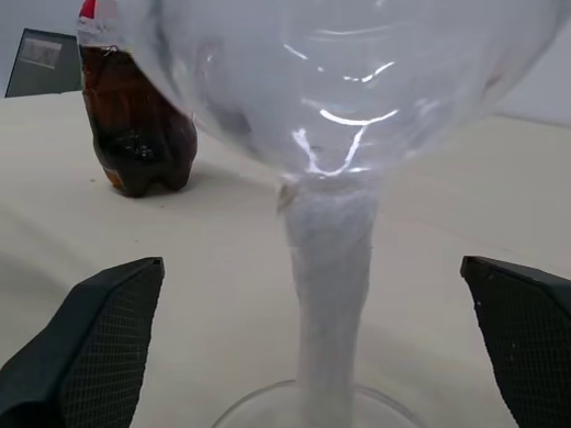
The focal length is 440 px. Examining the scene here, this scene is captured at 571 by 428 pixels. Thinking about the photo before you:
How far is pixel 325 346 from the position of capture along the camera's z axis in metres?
0.094

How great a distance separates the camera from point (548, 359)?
7.2cm

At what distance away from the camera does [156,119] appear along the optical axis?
28.2cm

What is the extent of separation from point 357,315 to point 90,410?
5.4 cm

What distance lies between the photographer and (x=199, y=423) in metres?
0.127

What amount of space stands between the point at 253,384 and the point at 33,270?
0.138 meters

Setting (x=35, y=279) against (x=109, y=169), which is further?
(x=109, y=169)

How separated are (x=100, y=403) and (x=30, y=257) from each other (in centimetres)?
19.1

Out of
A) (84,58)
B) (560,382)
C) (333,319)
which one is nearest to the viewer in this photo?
(560,382)

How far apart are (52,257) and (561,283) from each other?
227mm

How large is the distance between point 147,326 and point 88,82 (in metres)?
0.231

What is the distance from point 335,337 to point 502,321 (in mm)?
33

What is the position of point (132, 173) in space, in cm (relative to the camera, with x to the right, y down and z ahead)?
(-10.3, -2.7, 29.0)

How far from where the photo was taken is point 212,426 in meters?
0.126

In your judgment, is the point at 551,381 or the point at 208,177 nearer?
the point at 551,381

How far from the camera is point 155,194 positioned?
1.011ft

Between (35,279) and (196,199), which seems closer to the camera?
(35,279)

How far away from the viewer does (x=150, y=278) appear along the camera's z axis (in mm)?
89

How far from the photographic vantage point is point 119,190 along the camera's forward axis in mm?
313

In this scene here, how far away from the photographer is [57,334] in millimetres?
62

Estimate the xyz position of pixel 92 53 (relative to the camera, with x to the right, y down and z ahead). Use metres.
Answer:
(-0.118, -0.098, 0.263)

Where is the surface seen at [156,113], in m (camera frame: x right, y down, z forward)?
(-0.083, -0.065, 0.280)

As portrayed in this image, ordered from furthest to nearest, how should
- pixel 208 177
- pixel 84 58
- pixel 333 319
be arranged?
pixel 208 177 → pixel 84 58 → pixel 333 319
